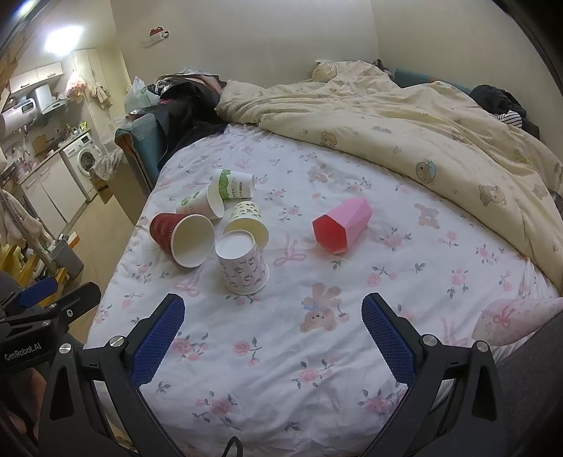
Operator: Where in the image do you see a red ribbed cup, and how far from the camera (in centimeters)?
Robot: (181, 237), 31.7 cm
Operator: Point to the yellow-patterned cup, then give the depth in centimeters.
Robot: (248, 221), 31.8 cm
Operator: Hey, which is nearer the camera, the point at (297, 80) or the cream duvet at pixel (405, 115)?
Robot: It looks like the cream duvet at pixel (405, 115) is nearer.
